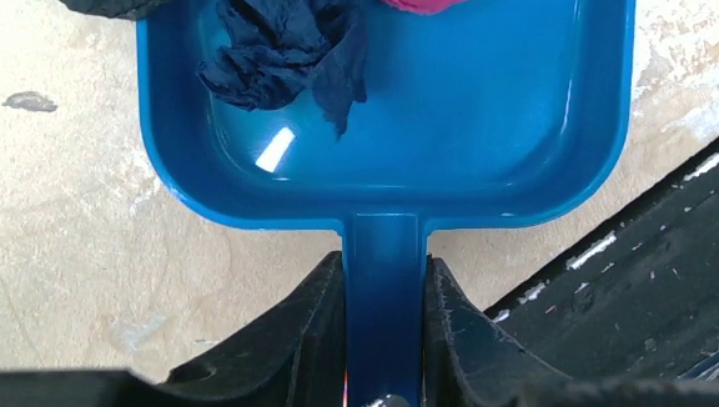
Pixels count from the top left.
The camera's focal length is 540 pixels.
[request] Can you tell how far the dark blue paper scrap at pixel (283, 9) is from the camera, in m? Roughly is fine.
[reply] 0.12 m
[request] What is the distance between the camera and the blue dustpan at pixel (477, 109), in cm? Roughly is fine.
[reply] 15 cm
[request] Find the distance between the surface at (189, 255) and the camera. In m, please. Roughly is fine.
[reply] 0.18 m
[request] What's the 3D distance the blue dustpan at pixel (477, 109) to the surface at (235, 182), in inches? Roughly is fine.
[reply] 3 in
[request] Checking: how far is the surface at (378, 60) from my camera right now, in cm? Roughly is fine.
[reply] 15 cm
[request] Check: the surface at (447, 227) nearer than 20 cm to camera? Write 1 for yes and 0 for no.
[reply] 1
